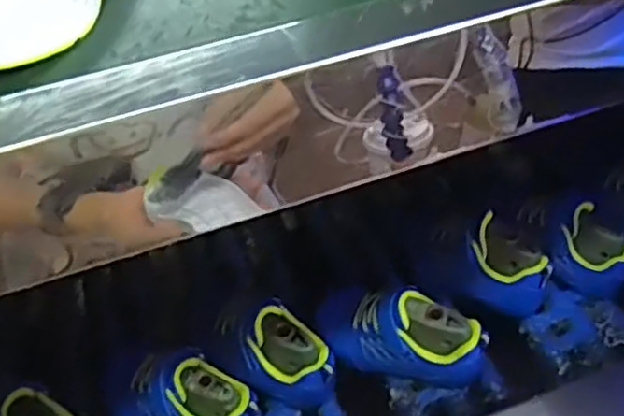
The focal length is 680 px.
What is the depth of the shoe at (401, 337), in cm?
60.1
